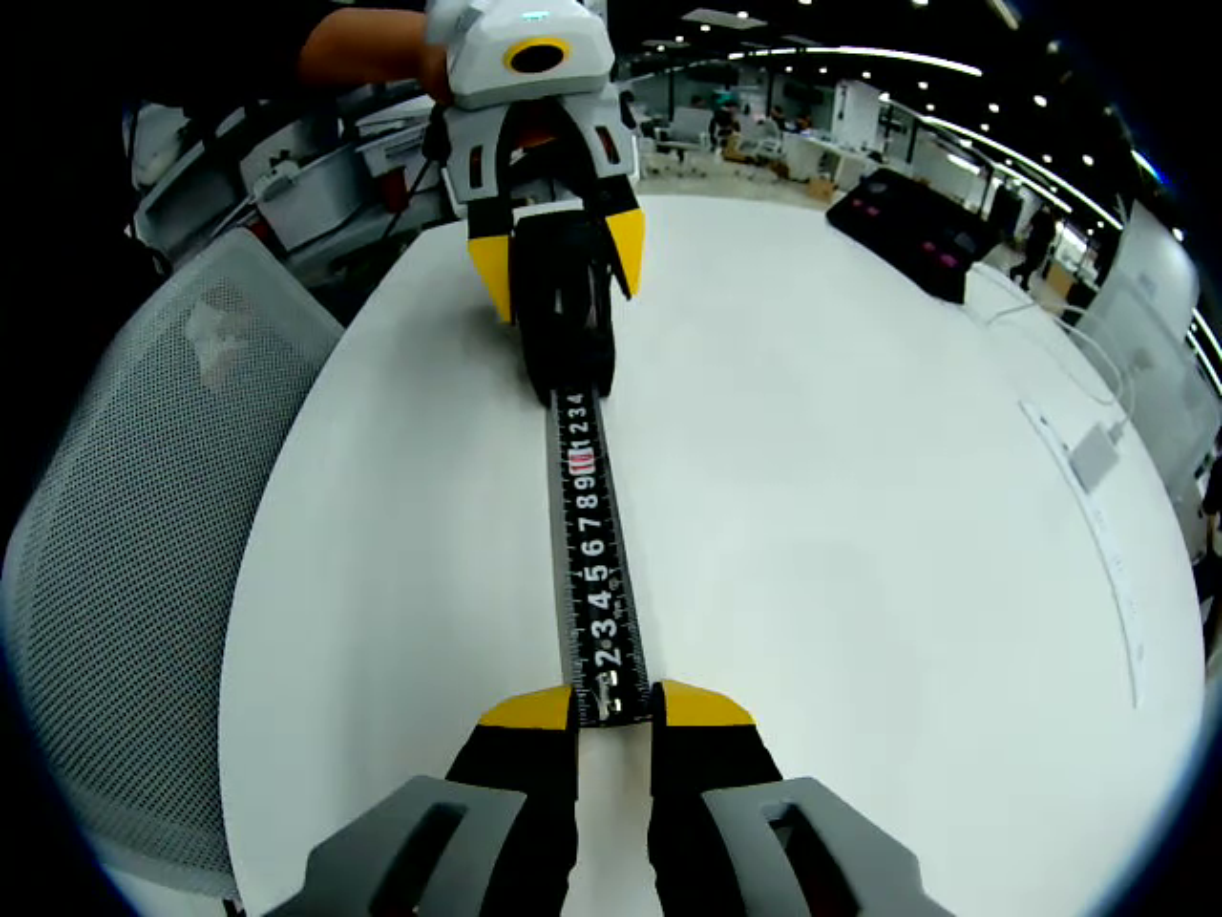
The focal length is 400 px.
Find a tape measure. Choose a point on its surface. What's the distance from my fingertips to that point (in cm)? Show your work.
Where the fingertips would meet: at (627, 670), depth ≈ 12.5 cm
Tape measure: at (608, 677), depth ≈ 11.6 cm
Ahead = object depth - fingertip depth = 11.6 - 12.5 = -0.9 cm
Right of the fingertips ≈ -0.6 cm
Down from the fingertips ≈ -0.2 cm
Total distance = √(ahead² + right² + down²) = √((-0.9)² + (-0.6)² + (-0.2)²) = 1.1 cm
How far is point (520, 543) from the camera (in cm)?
15.5
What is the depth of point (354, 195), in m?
0.840
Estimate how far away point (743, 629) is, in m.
0.133
